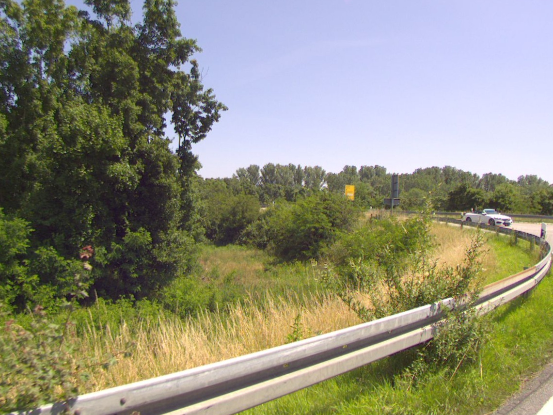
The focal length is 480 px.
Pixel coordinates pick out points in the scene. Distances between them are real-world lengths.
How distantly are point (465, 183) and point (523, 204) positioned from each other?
56.4 ft

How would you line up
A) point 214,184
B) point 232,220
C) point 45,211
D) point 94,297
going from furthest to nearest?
point 214,184 → point 232,220 → point 94,297 → point 45,211

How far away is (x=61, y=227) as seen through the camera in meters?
22.8

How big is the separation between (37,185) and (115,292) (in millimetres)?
8556

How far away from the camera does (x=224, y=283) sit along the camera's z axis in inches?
1227

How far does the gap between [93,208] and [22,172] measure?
646cm

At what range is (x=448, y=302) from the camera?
9.42 meters

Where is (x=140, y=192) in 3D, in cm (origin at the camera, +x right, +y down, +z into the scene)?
(-732, -77, 2525)

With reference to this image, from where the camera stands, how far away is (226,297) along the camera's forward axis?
27.4 metres

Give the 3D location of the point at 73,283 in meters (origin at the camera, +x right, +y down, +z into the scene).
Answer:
(-11.82, 4.25, 26.78)

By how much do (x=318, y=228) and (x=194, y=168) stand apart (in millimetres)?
13824

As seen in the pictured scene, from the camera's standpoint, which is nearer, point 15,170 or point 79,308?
point 79,308

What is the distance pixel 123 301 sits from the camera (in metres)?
22.8

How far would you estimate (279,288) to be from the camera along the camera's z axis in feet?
106

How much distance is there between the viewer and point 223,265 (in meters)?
44.5

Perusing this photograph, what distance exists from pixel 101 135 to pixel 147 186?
378 cm

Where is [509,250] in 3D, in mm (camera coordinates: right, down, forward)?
(9065, 1661, 20240)

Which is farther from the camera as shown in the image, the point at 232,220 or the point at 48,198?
the point at 232,220

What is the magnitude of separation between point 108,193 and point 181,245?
196 inches

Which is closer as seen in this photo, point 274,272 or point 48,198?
point 48,198

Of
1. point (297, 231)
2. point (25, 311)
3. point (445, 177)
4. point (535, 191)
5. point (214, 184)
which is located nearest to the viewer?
point (445, 177)

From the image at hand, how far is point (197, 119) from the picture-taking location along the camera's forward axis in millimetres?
40787

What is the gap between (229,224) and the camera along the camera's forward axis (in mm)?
62278
